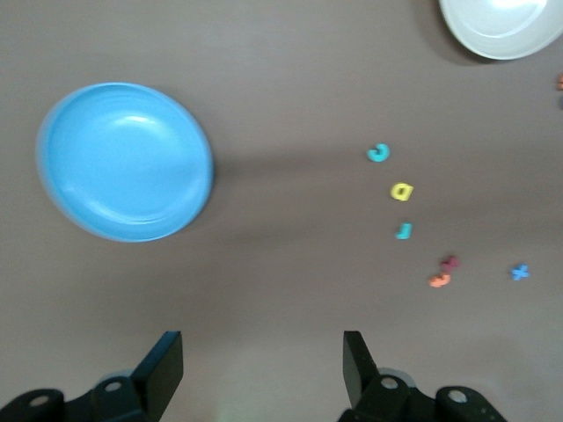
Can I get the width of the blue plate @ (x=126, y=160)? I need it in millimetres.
221 mm
